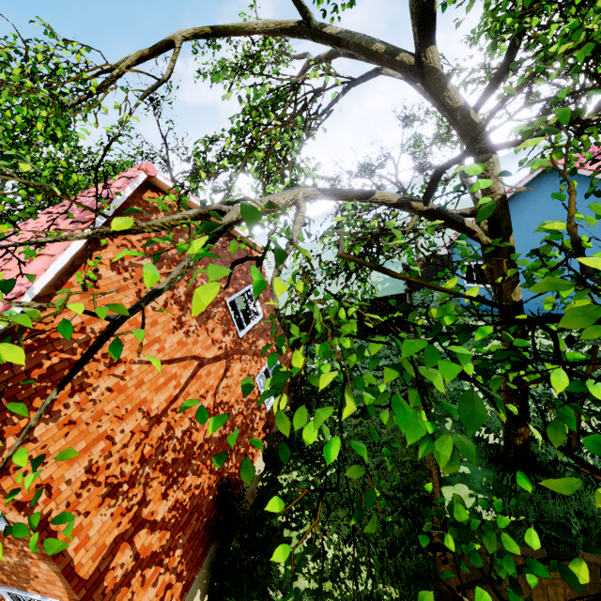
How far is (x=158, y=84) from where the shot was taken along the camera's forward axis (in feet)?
20.4

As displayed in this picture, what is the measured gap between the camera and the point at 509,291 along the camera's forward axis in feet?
19.9

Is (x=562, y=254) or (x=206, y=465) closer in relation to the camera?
(x=206, y=465)

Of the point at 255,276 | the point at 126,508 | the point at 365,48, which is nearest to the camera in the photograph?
the point at 255,276

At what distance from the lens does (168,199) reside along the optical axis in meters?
4.65

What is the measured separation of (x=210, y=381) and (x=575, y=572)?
8048 mm

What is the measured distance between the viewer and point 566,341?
2.53 meters

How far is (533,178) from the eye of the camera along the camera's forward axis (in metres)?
12.4

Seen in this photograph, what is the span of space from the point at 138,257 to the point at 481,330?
731 centimetres

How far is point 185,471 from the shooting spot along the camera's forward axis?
23.3 feet

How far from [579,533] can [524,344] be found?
7988mm

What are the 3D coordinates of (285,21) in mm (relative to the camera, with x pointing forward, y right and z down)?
(5555, -286, -5164)

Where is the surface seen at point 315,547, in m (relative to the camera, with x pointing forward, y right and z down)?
(7.42, 0.38, 6.11)

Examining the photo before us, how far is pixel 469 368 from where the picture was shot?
83.7 inches

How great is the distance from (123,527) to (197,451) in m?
2.16

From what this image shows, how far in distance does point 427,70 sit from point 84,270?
6.87 metres

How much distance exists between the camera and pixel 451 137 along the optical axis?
1061 cm

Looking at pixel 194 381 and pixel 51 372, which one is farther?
pixel 194 381

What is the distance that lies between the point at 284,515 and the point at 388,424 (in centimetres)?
796

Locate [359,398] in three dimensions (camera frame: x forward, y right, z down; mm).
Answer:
(2488, 486, 813)

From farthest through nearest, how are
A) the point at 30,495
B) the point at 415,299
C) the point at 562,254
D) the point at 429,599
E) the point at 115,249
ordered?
the point at 415,299
the point at 562,254
the point at 115,249
the point at 30,495
the point at 429,599

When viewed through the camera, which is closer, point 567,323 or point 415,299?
point 567,323

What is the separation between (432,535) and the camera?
15.0ft
